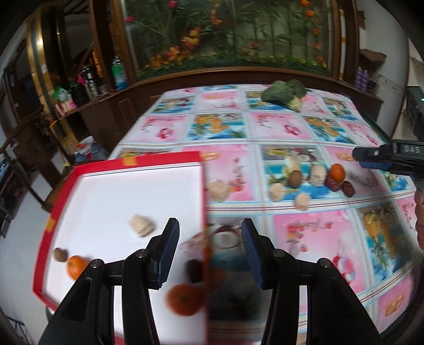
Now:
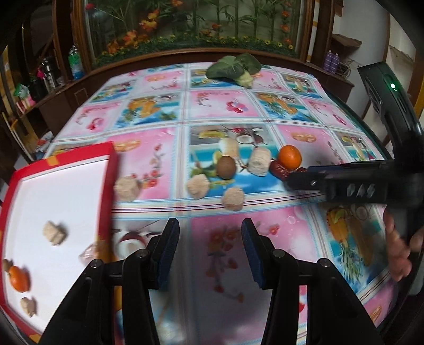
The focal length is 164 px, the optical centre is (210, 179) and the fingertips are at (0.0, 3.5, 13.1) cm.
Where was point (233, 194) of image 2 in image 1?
[303, 198]
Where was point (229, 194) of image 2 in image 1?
[300, 198]
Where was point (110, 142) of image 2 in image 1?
[198, 151]
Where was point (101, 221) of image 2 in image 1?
[203, 216]
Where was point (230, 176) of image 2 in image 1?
[298, 186]
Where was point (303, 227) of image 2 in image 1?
[347, 224]
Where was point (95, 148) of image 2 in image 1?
[182, 155]
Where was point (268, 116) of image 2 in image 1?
[317, 139]
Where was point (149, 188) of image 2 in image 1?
[236, 191]
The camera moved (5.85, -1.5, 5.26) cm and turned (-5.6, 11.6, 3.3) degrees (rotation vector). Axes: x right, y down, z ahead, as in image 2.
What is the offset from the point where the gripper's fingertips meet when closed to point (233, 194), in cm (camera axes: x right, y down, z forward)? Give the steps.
In image 1: (303, 198)
Lens distortion: too large to triangulate
Depth ≈ 15.4 cm
Right of the camera = (x - centre x) × depth / focal length = (233 - 210) × 15.4 / 164 = 2.2 cm
Down from the camera = (y - centre y) × depth / focal length = (194 - 179) × 15.4 / 164 = 1.4 cm
Offset = (right, down, depth) - fingertips = (2.2, 1.4, 15.4) - (0.0, 3.5, 13.1) = (2.2, -2.1, 2.3) cm
If I closed now, would that point be between the fingertips? no
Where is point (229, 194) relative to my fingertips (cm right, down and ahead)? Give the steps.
In image 1: (300, 198)
Lens distortion: too large to triangulate
Depth ≈ 15.5 cm
Right of the camera = (x - centre x) × depth / focal length = (229 - 210) × 15.5 / 164 = 1.8 cm
Down from the camera = (y - centre y) × depth / focal length = (194 - 179) × 15.5 / 164 = 1.4 cm
Offset = (right, down, depth) - fingertips = (1.8, 1.4, 15.5) - (0.0, 3.5, 13.1) = (1.8, -2.1, 2.4) cm
If I closed now, would that point be between the fingertips? no
